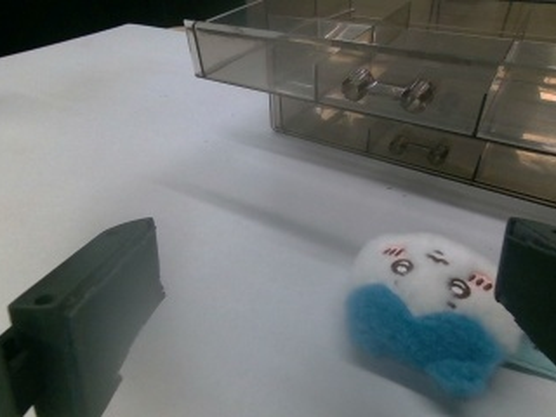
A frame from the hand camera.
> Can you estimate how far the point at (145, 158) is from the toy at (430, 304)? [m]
0.223
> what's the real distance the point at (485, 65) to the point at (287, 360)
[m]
0.132
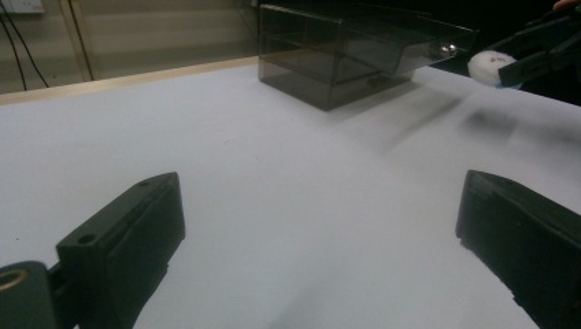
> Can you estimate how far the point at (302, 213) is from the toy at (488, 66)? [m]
0.274
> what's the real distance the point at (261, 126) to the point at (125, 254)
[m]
0.270
